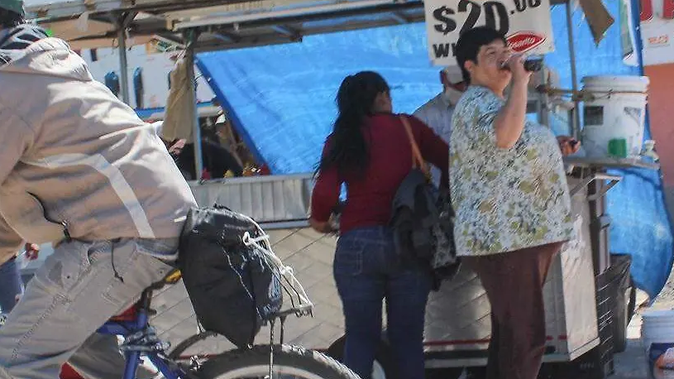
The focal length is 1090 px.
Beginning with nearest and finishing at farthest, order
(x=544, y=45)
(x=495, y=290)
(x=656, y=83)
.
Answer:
1. (x=495, y=290)
2. (x=544, y=45)
3. (x=656, y=83)

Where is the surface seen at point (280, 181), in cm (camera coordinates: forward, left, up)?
(615, 32, 4)

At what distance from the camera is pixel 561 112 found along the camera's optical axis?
650 centimetres

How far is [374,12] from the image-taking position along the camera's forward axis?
7408mm

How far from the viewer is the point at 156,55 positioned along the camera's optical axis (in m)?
20.5

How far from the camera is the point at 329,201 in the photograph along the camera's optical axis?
5245 mm

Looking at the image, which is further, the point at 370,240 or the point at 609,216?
the point at 609,216

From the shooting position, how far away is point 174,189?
3496 mm

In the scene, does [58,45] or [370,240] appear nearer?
[58,45]

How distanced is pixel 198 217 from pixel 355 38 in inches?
187

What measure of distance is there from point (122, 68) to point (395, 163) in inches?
101

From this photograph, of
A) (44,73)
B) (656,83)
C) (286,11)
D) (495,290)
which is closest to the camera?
(44,73)

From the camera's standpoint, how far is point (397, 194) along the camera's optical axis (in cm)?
504

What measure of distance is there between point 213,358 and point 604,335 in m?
3.48

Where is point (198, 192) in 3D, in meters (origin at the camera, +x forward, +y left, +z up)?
(6.28, 0.79, -0.02)

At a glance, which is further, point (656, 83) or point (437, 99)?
point (656, 83)

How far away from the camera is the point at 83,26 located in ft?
21.2

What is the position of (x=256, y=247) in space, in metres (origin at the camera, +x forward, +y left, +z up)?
(3.47, 0.25, -0.18)

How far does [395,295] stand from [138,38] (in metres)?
3.33

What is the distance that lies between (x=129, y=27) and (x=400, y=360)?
309 centimetres

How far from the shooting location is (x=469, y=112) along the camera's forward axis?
483 cm

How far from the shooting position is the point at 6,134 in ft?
10.7

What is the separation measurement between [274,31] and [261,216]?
6.73ft
